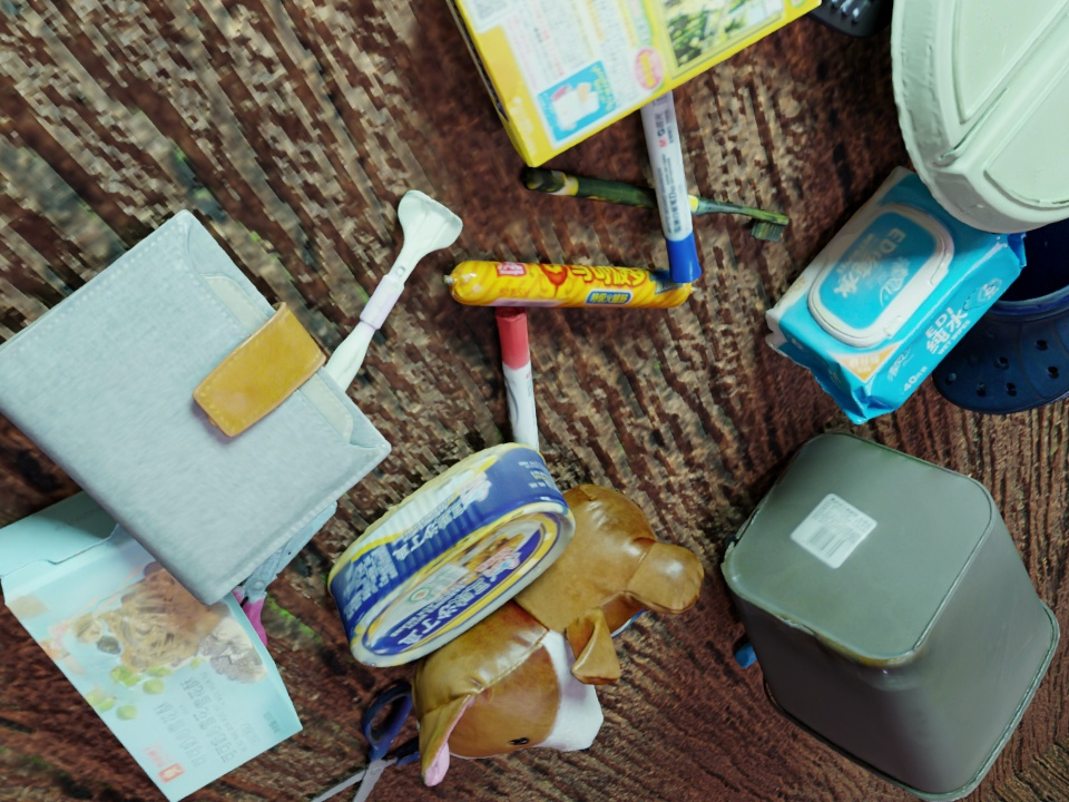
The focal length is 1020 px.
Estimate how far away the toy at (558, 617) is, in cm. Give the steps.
Edge pixels: (647, 519), (425, 784)
Real size parallel to the image plane ≈ 21.1 cm
Apparent size = √((647 - 425)² + (784 - 519)²) = 346 px
Depth = focal length · real size / apparent size = 1020 · 21.1 / 346 = 62.2 cm
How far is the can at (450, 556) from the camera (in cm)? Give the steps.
Edge pixels: (344, 629), (553, 479)
Real size parallel to the image plane ≈ 14.4 cm
Apparent size = √((553 - 344)² + (629 - 479)²) = 257 px
Depth = focal length · real size / apparent size = 1020 · 14.4 / 257 = 57.2 cm
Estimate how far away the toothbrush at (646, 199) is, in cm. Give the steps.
Edge pixels: (519, 172), (784, 230)
Real size parallel to the image plane ≈ 13.9 cm
Apparent size = √((784 - 519)² + (230 - 172)²) = 271 px
Depth = focal length · real size / apparent size = 1020 · 13.9 / 271 = 52.3 cm
